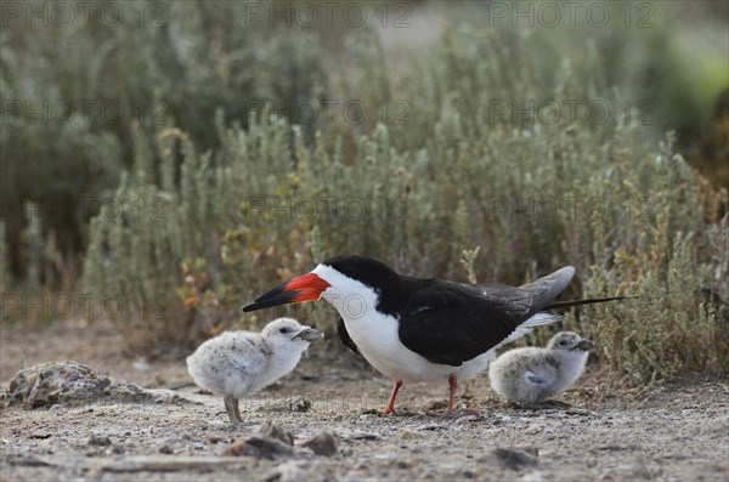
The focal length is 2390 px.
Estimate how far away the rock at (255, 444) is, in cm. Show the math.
Edges: (226, 448), (293, 454)
Physical size ≈ 23.7 cm
Size in the image = √((293 − 226)² + (454 − 448)²) = 67 px
Distance from the camera = focal length × physical size / size in the image = 2390 × 23.7 / 67 = 845.4 cm
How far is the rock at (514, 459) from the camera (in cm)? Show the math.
Edges: (491, 455), (537, 455)
Physical size ≈ 16.1 cm
Size in the image = 537 − 491 = 46 px
Distance from the camera = focal length × physical size / size in the image = 2390 × 16.1 / 46 = 836.5 cm
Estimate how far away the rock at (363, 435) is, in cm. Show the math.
Edges: (347, 436), (380, 437)
Physical size ≈ 13.2 cm
Size in the image = √((380 − 347)² + (437 − 436)²) = 33 px
Distance from the camera = focal length × physical size / size in the image = 2390 × 13.2 / 33 = 956.0 cm
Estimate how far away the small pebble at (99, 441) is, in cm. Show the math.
Edges: (87, 440), (112, 441)
Physical size ≈ 9.2 cm
Size in the image = √((112 − 87)² + (441 − 440)²) = 25 px
Distance from the camera = focal length × physical size / size in the image = 2390 × 9.2 / 25 = 879.5 cm
